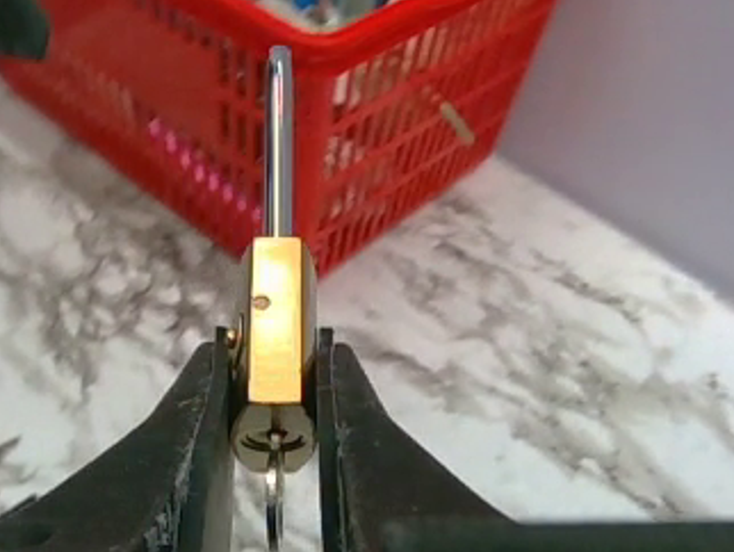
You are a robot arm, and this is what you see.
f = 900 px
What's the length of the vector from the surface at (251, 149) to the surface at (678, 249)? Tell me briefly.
Around 36.8 cm.
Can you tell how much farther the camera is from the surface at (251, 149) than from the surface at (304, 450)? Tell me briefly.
Around 43.5 cm deeper.
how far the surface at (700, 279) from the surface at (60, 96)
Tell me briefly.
Approximately 54.2 cm.
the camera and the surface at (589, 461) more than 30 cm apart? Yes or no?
Yes
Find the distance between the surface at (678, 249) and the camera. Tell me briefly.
Its depth is about 73.3 cm.
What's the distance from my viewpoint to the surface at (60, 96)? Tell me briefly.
That's 72.8 cm.
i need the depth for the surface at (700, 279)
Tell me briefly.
I'd say 72.8 cm.
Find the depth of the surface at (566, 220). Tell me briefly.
Around 76.1 cm.
